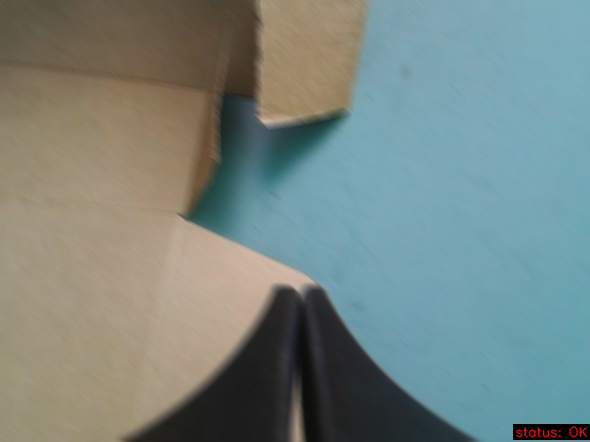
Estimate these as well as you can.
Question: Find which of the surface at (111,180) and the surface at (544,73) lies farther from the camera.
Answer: the surface at (544,73)

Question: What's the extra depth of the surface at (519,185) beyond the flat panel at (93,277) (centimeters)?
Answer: approx. 4.5cm

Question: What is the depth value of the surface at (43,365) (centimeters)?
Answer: approx. 26.3cm

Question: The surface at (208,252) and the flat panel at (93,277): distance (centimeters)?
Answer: approx. 7.1cm

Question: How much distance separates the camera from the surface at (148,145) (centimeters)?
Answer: approx. 31.5cm

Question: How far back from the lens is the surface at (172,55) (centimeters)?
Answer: approx. 32.2cm

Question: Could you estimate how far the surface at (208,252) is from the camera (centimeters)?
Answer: approx. 29.3cm

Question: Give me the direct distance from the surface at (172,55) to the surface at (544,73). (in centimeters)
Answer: approx. 28.5cm

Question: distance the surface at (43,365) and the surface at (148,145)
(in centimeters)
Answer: approx. 14.8cm

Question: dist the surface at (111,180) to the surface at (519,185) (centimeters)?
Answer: approx. 28.3cm

